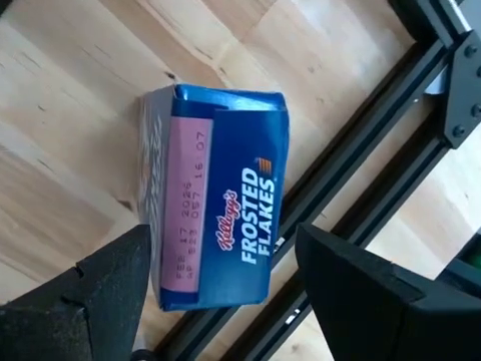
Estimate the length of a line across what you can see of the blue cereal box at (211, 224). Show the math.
True size ≈ 6.8 cm
Edges: (209, 307), (215, 90)
Apparent size = √((215 - 209)² + (307 - 90)²) = 217 px
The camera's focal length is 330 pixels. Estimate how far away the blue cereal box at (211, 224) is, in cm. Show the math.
Distance = focal length · true size / apparent size = 330 · 6.8 / 217 = 10.3 cm
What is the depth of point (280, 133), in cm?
9.9
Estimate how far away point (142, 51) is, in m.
0.200
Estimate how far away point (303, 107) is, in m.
0.235
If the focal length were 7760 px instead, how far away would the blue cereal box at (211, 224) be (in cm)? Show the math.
Distance = focal length · true size / apparent size = 7760 · 6.8 / 217 = 243.2 cm
